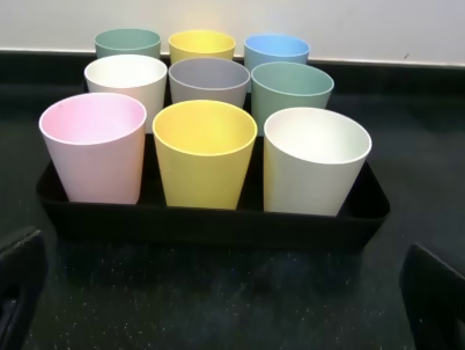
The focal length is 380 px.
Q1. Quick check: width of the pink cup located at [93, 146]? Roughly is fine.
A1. 67 millimeters

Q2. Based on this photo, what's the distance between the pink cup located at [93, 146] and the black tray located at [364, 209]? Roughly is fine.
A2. 219 millimeters

